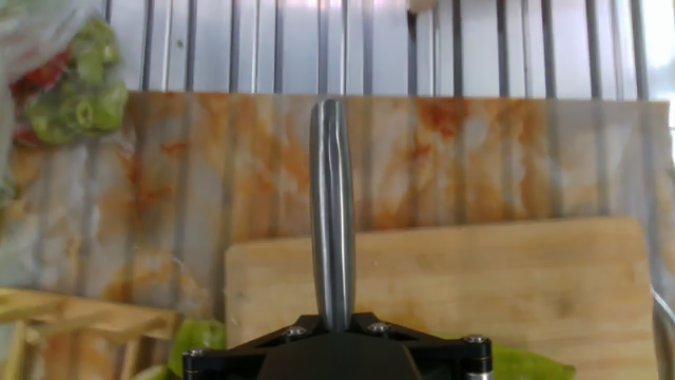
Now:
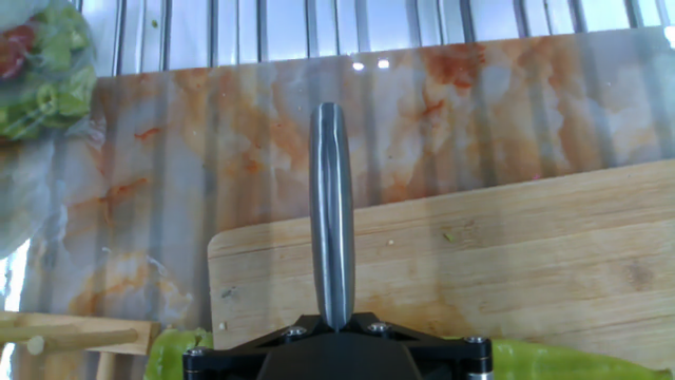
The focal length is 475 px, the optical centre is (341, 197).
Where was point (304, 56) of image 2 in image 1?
[314, 92]
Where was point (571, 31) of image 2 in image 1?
[543, 96]
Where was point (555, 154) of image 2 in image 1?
[515, 201]
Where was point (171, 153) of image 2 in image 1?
[194, 167]
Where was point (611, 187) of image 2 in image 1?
[553, 235]
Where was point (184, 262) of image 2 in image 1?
[202, 263]
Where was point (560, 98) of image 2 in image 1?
[526, 154]
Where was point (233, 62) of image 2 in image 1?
[252, 91]
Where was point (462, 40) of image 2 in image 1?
[451, 94]
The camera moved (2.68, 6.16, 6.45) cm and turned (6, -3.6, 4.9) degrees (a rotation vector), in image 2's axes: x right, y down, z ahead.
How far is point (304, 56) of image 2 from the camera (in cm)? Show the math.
Match in image 1: (314, 92)
Lens distortion: small
With the camera's turn undone = (314, 92) rotated by (-6, 3.6, -4.9) degrees = (337, 145)
Parallax in y = 145 − 56 = 89 px
Pixels from centre = 145 − 197 = -52 px
Depth = (focal length × move down − pixels from centre × move ahead) ÷ parallax = (475 × 6.16 − (-52) × 6.45) ÷ 89 = (2926 − (-335.4)) ÷ 89 = 3261.4 ÷ 89 = 36.6 cm
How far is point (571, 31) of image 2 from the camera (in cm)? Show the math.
Match in image 1: (543, 96)
Lens distortion: small
With the camera's turn undone = (543, 96) rotated by (-6, 3.6, -4.9) degrees = (568, 127)
Parallax in y = 127 − 31 = 96 px
Pixels from centre = 127 − 197 = -70 px
Depth = (focal length × move down − pixels from centre × move ahead) ÷ parallax = (475 × 6.16 − (-70) × 6.45) ÷ 96 = (2926 − (-451.5)) ÷ 96 = 3377.5 ÷ 96 = 35.2 cm
